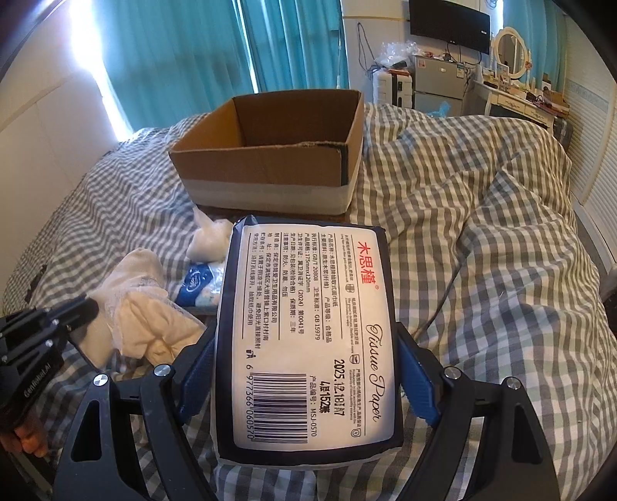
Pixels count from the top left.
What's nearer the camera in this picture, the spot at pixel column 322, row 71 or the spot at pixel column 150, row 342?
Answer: spot at pixel column 150, row 342
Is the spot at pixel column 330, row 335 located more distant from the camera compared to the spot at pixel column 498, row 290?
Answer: Nope
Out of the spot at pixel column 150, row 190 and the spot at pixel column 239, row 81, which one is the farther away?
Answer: spot at pixel column 239, row 81
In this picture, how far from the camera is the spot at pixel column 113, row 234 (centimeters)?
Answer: 29.6
